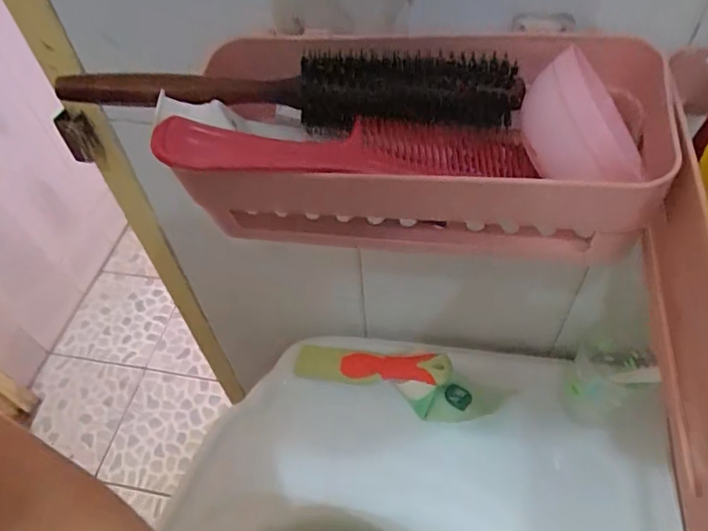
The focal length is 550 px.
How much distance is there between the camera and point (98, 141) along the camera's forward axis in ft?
1.561

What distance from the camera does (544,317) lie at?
530mm

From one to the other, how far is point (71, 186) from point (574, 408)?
141.4 centimetres

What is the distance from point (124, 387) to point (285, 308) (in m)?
1.055

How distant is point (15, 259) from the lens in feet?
4.625

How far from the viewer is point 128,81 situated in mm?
295

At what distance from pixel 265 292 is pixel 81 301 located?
126.1 centimetres

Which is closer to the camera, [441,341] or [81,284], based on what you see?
[441,341]

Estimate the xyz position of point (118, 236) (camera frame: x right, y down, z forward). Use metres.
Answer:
(-0.714, -0.089, 1.673)

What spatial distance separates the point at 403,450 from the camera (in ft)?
1.676

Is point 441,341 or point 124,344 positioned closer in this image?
point 441,341

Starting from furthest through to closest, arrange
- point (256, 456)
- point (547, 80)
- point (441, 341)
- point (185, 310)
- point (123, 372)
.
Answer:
point (123, 372), point (185, 310), point (441, 341), point (256, 456), point (547, 80)

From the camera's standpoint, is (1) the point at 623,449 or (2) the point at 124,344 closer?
(1) the point at 623,449

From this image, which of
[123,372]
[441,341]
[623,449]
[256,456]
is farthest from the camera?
[123,372]

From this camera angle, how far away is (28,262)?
1433 mm

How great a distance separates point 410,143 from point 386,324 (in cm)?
30.2

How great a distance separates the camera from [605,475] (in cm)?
45.8

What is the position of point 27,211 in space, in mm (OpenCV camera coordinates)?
(-838, -138, 1414)

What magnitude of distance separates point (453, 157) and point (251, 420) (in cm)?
33.5

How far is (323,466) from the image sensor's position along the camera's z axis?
51.7 cm

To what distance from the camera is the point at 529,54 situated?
322 millimetres

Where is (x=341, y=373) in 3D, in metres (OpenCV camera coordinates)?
(-0.012, 0.104, 0.531)

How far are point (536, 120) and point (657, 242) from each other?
9.9cm
